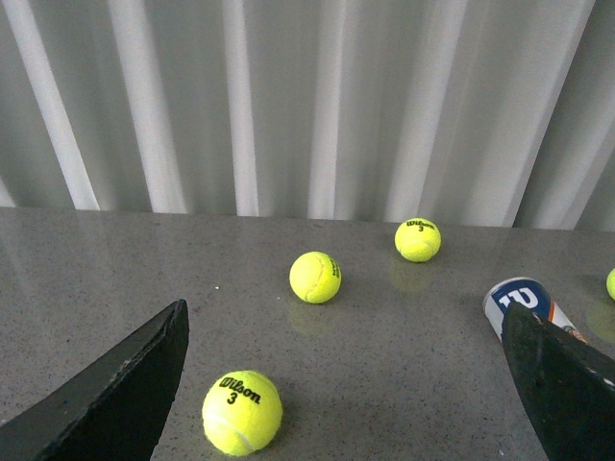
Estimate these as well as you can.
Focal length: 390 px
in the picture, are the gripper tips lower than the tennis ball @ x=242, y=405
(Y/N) N.
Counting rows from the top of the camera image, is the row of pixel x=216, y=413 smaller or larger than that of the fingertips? Larger.
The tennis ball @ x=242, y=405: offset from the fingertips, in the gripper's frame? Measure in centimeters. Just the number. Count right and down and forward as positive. [-6.1, +20.4, +12.2]
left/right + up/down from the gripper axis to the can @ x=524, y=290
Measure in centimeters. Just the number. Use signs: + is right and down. [+21.2, +17.1]
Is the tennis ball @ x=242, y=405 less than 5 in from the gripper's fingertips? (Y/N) N.
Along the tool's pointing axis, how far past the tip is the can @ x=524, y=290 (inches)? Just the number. 9.0
